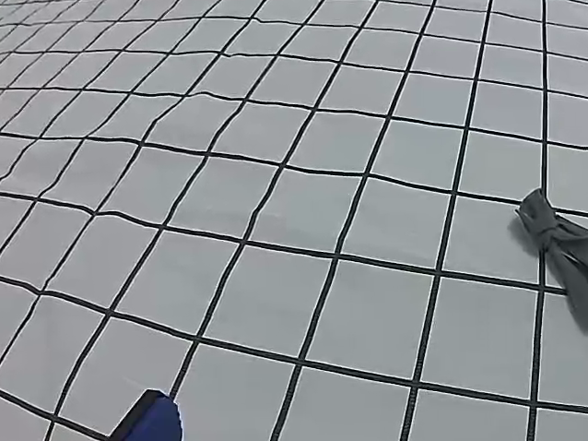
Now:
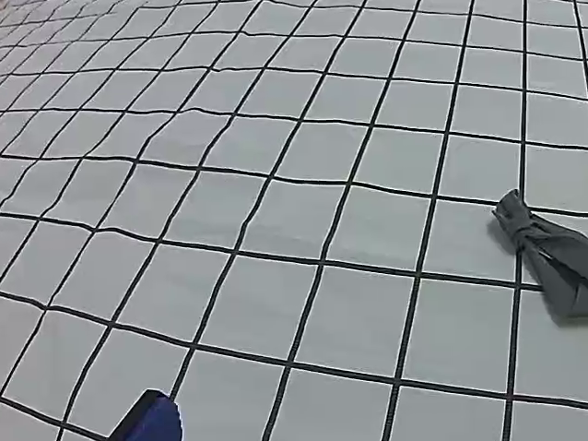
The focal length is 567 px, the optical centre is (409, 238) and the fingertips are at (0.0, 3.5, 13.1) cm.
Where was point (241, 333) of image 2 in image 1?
[249, 328]
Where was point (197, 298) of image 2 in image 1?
[202, 289]
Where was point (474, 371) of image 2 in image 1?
[495, 375]
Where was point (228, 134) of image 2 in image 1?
[238, 120]
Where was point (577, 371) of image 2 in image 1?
out of view
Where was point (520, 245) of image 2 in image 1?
[544, 247]
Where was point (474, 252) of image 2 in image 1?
[496, 251]
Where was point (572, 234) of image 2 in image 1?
out of view
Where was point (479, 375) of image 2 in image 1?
[501, 380]
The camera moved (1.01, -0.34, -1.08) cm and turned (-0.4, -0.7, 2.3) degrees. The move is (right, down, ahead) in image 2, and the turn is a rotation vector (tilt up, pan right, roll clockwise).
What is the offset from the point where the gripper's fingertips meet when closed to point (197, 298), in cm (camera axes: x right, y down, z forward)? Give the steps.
Match in image 1: (202, 289)
Lens distortion: too large to triangulate
Depth: about 21.6 cm
Right of the camera: about -8.5 cm
Down from the camera: about 2.4 cm
From the fingertips = (right, down, depth) - fingertips = (-8.5, 2.4, 21.6) - (0.0, 3.5, 13.1) = (-8.5, -1.1, 8.5) cm
Would the fingertips close on that exact spot? no
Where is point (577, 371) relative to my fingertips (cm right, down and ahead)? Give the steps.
Match in image 1: out of view, so can't triangulate
Depth: about 19.4 cm
Right of the camera: about 6.1 cm
Down from the camera: about 4.8 cm
From the fingertips = (right, down, depth) - fingertips = (6.1, 4.8, 19.4) - (0.0, 3.5, 13.1) = (6.1, 1.3, 6.3) cm
Would the fingertips close on that exact spot? no
